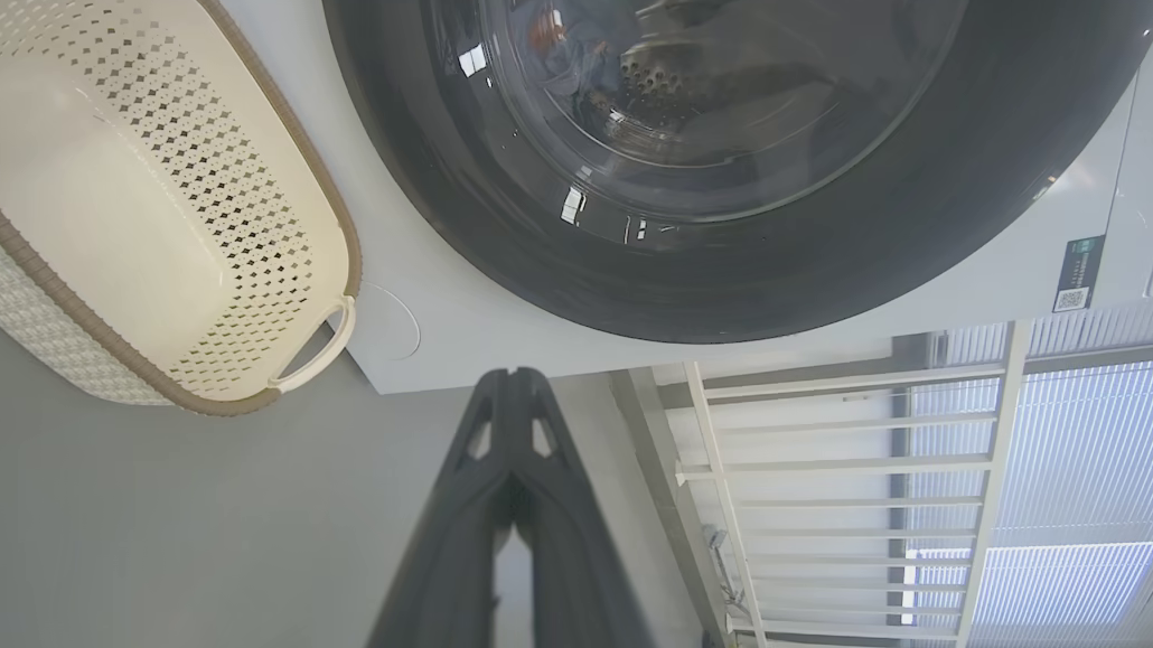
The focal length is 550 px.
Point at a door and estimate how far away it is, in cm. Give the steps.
Location: (1020, 119)
Edge pixels: (361, 120), (1104, 120)
Apparent size = 1104 - 361 = 743 px
Actual size ≈ 44.4 cm
Distance = focal length * actual size / apparent size = 550 * 44.4 / 743 = 32.9 cm
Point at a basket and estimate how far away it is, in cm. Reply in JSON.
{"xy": [91, 177], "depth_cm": 41.7}
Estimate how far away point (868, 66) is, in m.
0.346
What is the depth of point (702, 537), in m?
2.036
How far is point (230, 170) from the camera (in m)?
0.461
